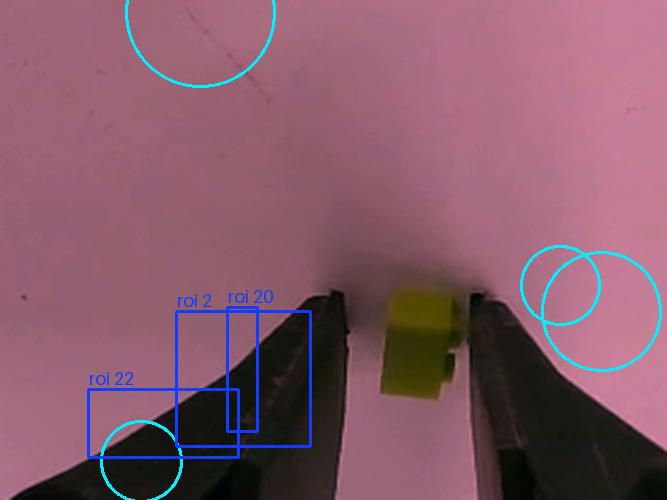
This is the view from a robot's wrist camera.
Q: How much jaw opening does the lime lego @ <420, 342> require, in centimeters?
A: 1.1 cm
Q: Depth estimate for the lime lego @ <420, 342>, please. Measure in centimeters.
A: 14.4 cm
